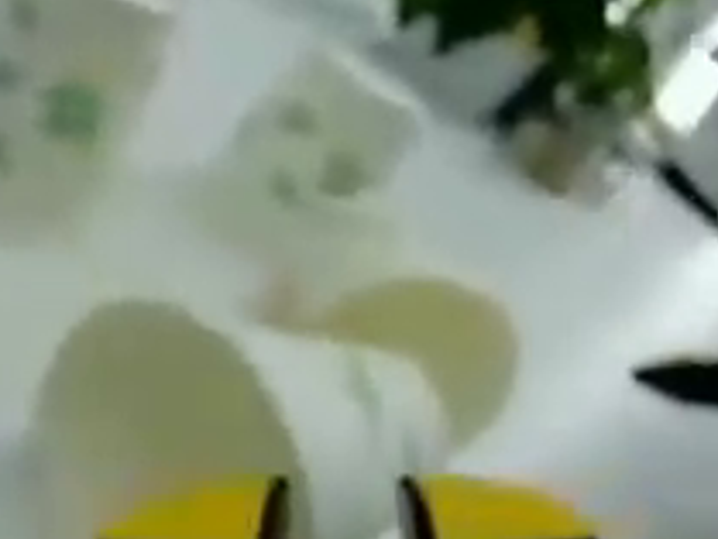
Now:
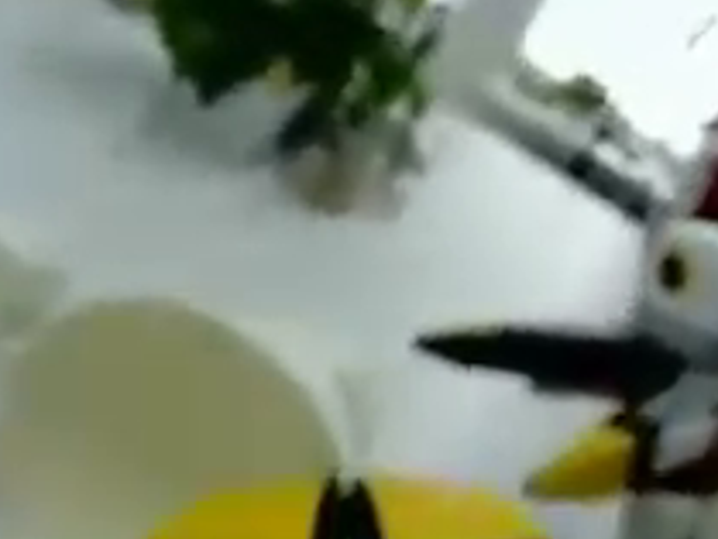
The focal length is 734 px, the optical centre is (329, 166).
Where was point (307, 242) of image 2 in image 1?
[529, 215]
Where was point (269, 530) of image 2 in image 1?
on the gripper
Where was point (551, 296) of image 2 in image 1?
out of view
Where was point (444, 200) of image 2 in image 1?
[630, 213]
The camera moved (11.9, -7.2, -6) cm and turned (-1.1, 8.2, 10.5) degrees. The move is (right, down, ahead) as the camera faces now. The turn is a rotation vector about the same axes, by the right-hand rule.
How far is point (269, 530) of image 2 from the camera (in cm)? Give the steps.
Match in image 1: it moves with the camera, so can't triangulate
Depth ≈ 9.5 cm
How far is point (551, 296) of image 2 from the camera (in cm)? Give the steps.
Match in image 1: out of view, so can't triangulate
Depth ≈ 96.6 cm
